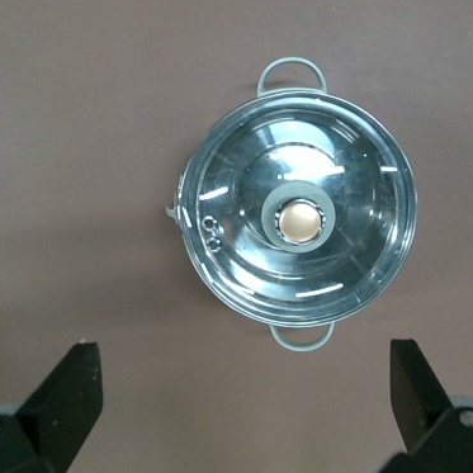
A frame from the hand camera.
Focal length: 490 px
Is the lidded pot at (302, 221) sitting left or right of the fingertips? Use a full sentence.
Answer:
To grasp the lidded pot at (302, 221), the jaws have to slide right.
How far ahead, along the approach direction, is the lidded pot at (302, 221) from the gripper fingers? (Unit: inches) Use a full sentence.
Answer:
Along the gripper's pointing direction, the lidded pot at (302, 221) lies ahead of the fingertips by 11.1 inches.
